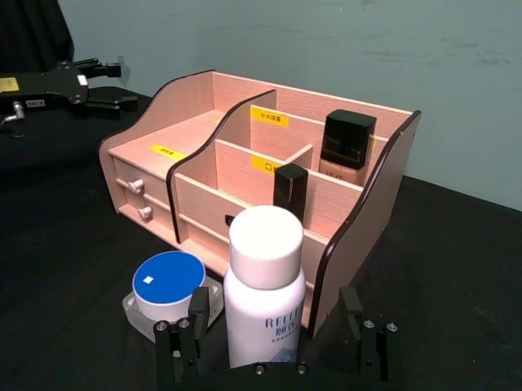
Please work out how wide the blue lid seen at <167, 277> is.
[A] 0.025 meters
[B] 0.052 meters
B
